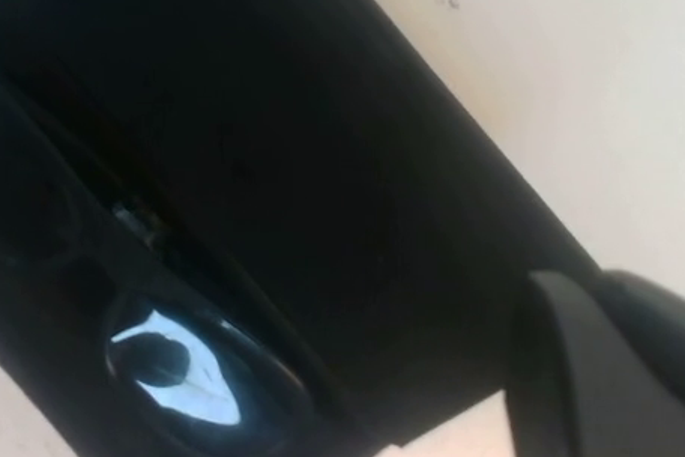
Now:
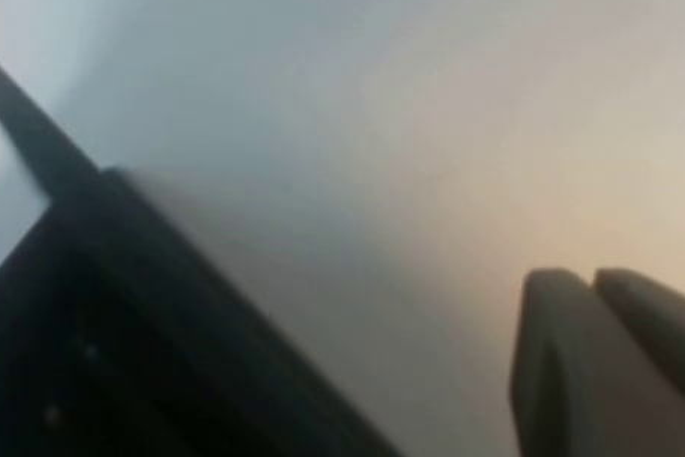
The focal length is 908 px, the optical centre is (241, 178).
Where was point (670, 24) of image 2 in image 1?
out of view
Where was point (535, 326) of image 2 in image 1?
on the gripper
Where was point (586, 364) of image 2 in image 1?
on the gripper
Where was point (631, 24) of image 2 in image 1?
out of view
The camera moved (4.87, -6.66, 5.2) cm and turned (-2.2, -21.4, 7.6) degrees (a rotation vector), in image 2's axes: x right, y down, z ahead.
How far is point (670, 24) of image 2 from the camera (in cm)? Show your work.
Match in image 1: out of view, so can't triangulate
Depth by eye ~ 18.5 cm
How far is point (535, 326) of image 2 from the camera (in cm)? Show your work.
Match in image 1: it moves with the camera, so can't triangulate
Depth by eye ~ 11.3 cm
